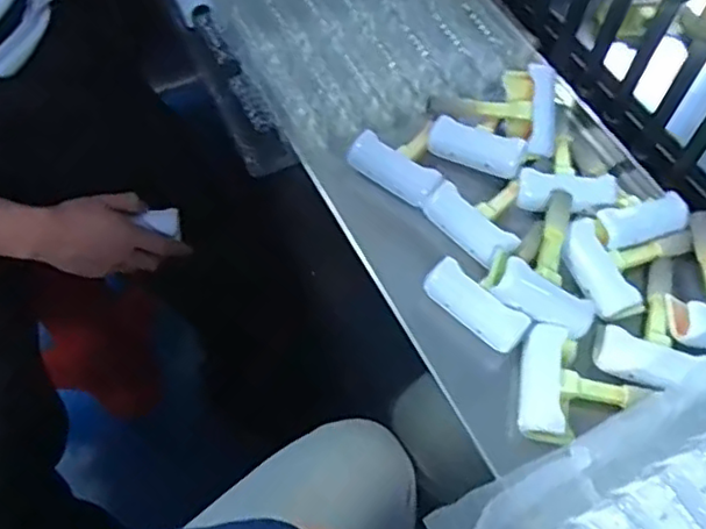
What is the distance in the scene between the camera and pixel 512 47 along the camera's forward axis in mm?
616

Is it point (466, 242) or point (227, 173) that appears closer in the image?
point (466, 242)

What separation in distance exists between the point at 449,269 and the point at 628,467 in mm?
171

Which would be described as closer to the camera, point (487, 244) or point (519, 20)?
point (487, 244)

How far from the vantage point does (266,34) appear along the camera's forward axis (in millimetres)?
619

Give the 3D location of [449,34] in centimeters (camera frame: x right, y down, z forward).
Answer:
(8.6, -20.5, 61.4)

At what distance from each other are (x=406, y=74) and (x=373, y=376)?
2.688 feet

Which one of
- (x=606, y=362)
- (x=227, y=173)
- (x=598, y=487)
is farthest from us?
(x=227, y=173)

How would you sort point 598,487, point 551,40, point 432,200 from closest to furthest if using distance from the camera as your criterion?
point 598,487
point 432,200
point 551,40

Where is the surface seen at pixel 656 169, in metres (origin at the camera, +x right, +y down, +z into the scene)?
(0.255, -0.081, 0.589)

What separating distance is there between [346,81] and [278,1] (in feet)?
0.360

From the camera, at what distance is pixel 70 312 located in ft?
3.240

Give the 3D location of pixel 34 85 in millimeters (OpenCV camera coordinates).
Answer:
(-340, -191, 729)

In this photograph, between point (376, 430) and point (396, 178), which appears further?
point (376, 430)

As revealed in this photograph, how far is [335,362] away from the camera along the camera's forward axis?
132.7cm

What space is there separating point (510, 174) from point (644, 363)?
171 millimetres

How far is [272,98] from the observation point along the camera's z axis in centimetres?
58.0

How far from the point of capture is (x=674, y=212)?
538 mm

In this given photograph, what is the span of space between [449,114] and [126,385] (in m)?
0.811

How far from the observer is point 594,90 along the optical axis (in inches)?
23.90

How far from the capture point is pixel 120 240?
2.343 feet

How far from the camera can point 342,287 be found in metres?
1.275

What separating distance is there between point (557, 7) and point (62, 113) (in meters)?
0.544
